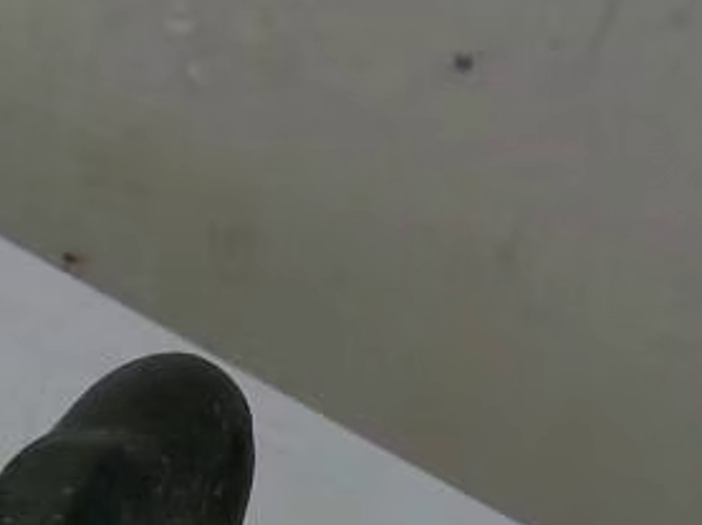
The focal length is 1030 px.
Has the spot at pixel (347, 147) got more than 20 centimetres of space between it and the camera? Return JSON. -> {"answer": true}
